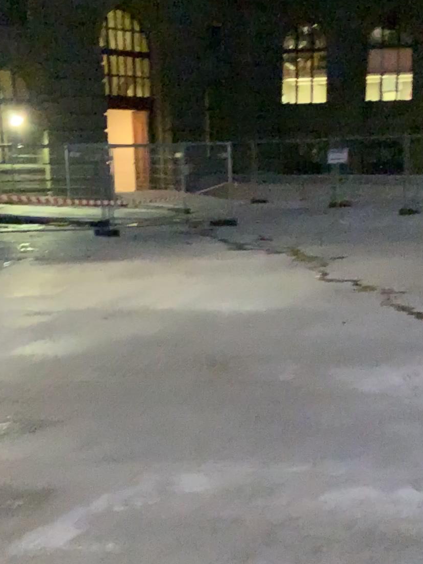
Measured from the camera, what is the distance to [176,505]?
352cm

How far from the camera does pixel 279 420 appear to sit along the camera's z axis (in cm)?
463

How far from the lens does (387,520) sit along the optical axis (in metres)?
3.31

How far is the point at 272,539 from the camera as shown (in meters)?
3.15

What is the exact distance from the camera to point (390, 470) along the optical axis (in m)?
3.87

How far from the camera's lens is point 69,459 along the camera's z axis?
4093 millimetres

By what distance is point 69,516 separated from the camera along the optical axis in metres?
3.42
